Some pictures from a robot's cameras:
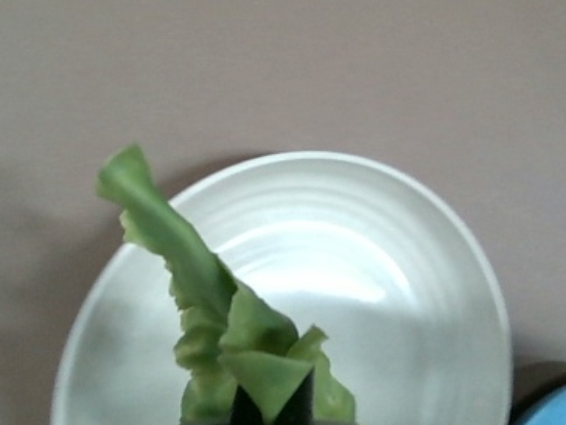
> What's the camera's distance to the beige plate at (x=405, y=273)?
27.3 cm, roughly.
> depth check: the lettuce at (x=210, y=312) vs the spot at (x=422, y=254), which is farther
The spot at (x=422, y=254) lies farther out.
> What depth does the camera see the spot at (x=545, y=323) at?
31.8 cm, roughly.
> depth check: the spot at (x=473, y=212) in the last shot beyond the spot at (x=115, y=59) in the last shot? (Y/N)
Y.
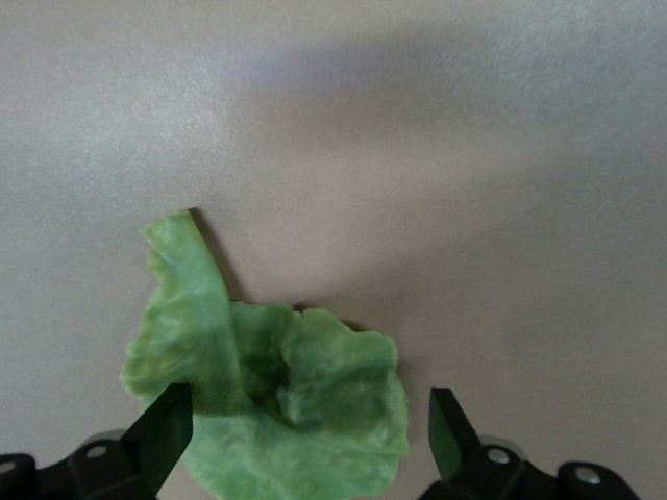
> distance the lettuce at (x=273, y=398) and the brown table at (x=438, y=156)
Straight line: 11.0 cm.
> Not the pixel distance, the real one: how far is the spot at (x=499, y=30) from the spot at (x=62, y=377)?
Around 20.6 cm, point to point.
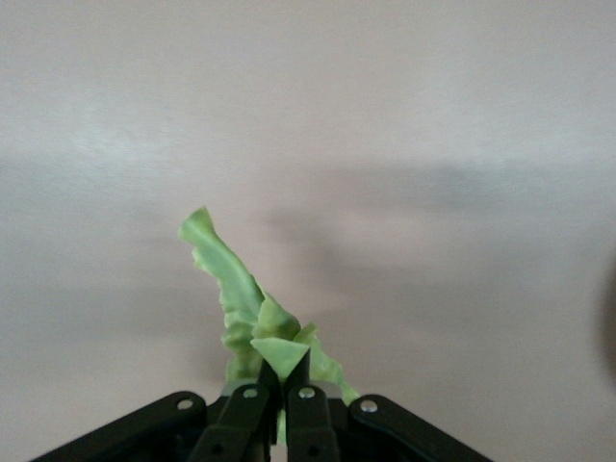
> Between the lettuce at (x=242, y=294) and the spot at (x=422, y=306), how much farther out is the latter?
Just about 11.6 cm.
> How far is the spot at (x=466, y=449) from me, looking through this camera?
About 9.4 cm from the camera.
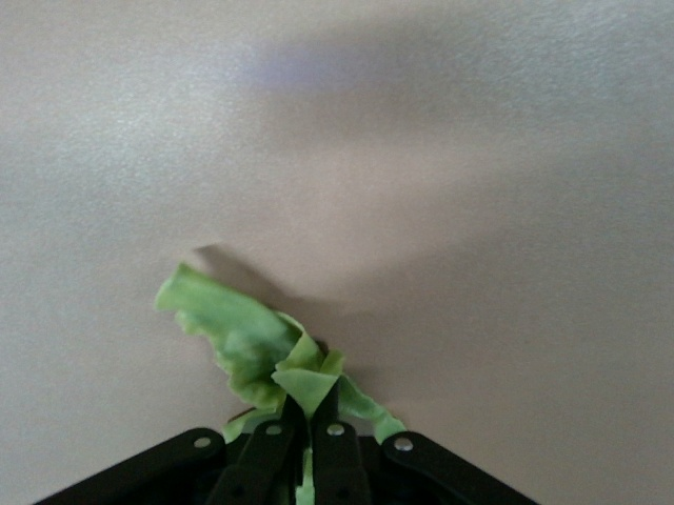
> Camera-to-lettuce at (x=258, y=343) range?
Roughly 14.3 cm from the viewpoint.
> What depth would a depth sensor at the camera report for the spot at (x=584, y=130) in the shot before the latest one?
Roughly 24.1 cm from the viewpoint.
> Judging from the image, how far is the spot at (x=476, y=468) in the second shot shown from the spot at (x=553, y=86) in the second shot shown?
Close to 11.6 cm.
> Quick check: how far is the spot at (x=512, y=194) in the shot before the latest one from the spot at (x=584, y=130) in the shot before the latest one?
6.2 cm
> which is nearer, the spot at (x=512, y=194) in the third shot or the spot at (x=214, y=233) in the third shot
The spot at (x=214, y=233) in the third shot is nearer.
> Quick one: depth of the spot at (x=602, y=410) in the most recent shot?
Looks like 16.0 cm.
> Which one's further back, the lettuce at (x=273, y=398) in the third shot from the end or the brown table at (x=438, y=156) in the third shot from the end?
It would be the lettuce.
